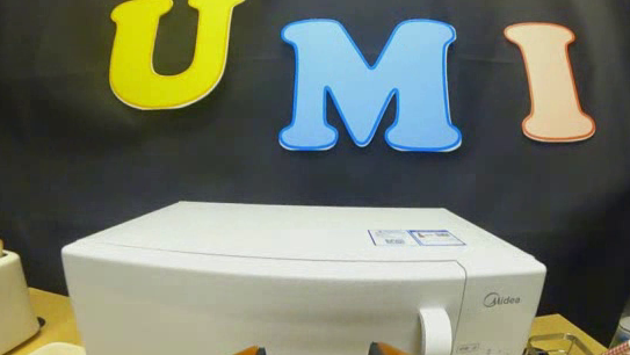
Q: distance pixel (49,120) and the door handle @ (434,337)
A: 845 millimetres.
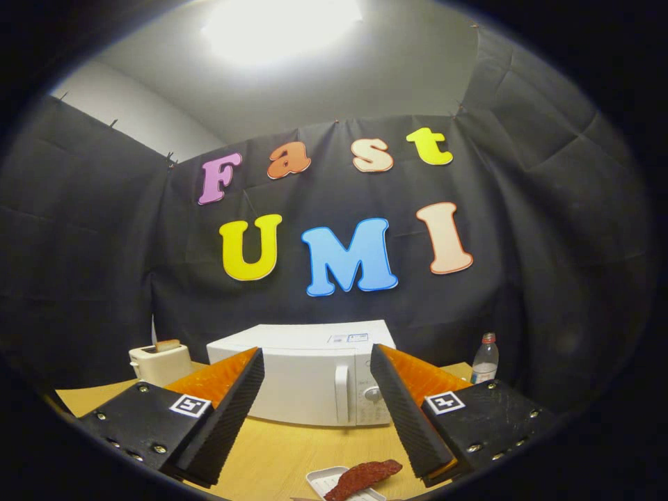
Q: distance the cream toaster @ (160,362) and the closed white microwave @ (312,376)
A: 484 millimetres.
